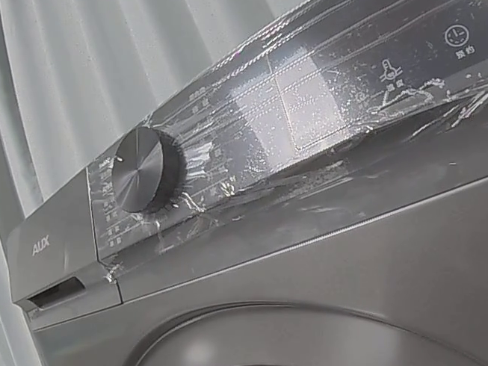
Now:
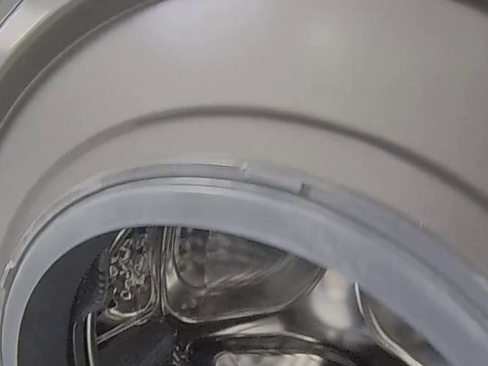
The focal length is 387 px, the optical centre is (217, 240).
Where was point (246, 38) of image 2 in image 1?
[350, 352]
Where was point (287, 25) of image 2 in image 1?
[372, 352]
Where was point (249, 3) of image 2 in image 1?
[352, 336]
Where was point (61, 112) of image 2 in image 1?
[224, 349]
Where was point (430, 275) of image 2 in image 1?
out of view
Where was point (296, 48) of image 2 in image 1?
[376, 364]
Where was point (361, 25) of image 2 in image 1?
[411, 362]
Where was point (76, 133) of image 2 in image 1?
[236, 363]
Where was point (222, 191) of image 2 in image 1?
out of view
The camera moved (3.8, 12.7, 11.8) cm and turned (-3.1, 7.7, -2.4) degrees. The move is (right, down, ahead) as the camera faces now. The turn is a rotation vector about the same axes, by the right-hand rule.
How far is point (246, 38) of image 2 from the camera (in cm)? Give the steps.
Match in image 1: (350, 352)
Lens distortion: too large to triangulate
Estimated depth ≈ 12.1 cm
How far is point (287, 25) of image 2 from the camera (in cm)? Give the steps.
Match in image 1: (372, 352)
Lens distortion: too large to triangulate
Estimated depth ≈ 11.3 cm
